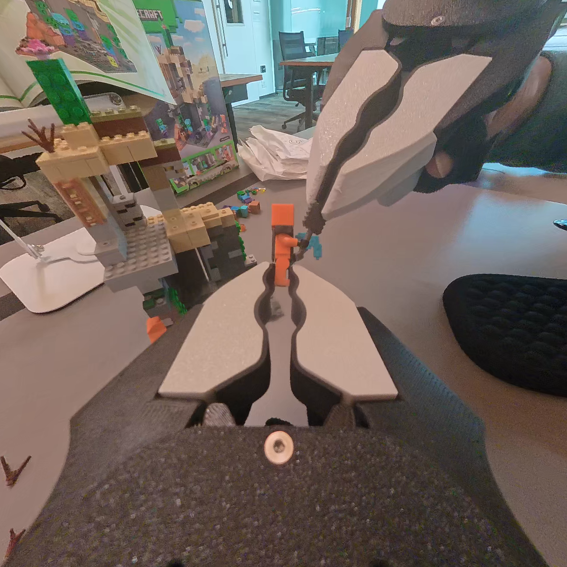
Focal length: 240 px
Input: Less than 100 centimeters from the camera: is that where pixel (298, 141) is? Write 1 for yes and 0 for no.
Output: 1
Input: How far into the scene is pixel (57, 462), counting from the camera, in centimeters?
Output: ~17.5 centimeters.
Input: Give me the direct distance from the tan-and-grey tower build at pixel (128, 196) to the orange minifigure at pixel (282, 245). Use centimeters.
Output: ~16.5 centimeters.
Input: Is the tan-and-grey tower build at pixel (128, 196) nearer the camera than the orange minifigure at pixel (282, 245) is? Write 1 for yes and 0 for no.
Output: 0
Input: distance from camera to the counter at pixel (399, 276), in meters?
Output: ~0.294 meters.
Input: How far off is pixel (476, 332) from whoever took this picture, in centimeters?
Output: ~21.5 centimeters.
